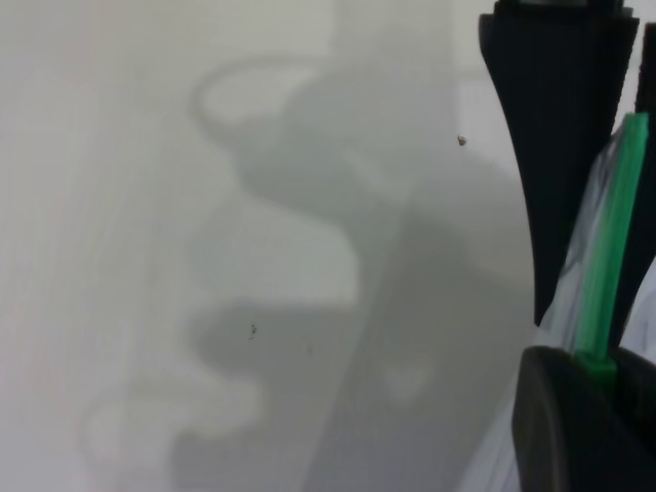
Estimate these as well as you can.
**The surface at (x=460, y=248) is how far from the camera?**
0.316 m

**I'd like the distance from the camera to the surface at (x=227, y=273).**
0.308 m

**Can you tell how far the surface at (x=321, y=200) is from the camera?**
0.312 m

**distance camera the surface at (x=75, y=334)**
0.302 m

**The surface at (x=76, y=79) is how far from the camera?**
0.312 m

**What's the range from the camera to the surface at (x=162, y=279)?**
0.306 m

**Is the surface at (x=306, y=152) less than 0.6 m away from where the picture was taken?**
yes

